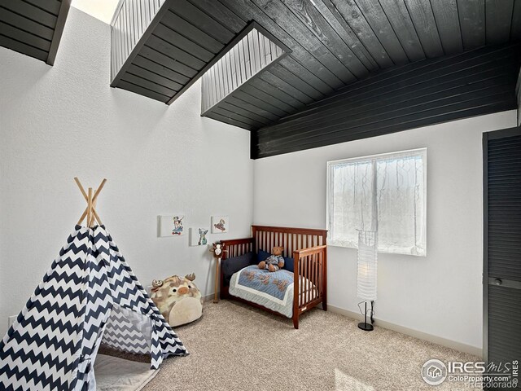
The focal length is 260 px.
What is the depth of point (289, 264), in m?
3.680
